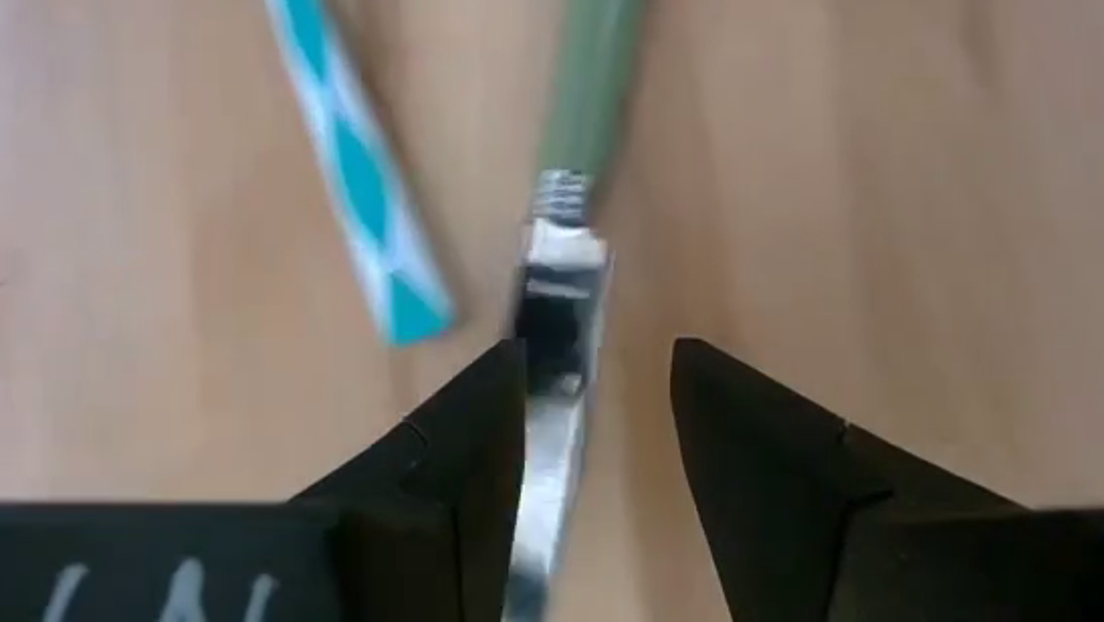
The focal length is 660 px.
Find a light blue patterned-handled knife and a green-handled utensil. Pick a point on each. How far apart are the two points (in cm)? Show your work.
Light blue patterned-handled knife: pixel (408, 299), depth ≈ 12.4 cm
Green-handled utensil: pixel (594, 15), depth ≈ 12.5 cm
Offset in the image plane ≈ 6.5 cm
Depth offset = 12.5 − 12.4 = 0.1 cm
Straight-line distance = √(offset in the image plane² + depth offset²) = √(6.5² + 0.1²) = 6.5 cm
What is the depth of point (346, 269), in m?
0.138
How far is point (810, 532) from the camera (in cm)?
6.4
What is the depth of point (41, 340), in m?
0.155
